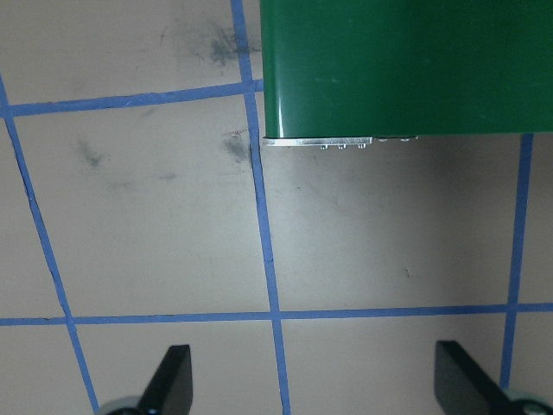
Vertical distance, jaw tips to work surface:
9 inches
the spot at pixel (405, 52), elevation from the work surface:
3 inches
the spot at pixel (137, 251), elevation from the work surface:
0 inches
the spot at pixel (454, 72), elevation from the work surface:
3 inches
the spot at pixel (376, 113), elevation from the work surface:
3 inches
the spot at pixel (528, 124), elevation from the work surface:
3 inches
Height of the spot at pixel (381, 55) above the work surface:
3 inches
